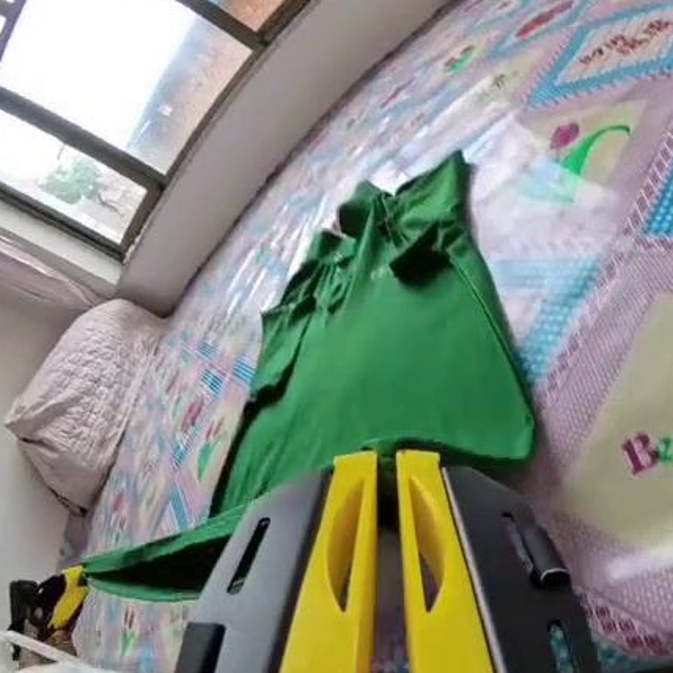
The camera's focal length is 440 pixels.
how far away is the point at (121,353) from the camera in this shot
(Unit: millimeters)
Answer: 2212 millimeters
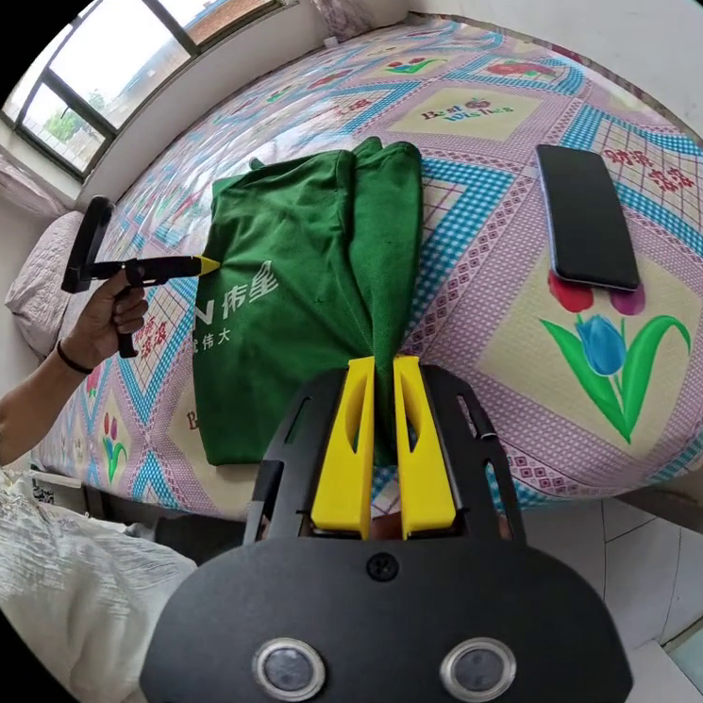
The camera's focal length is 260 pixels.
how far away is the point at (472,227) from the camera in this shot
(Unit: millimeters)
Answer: 182 millimeters
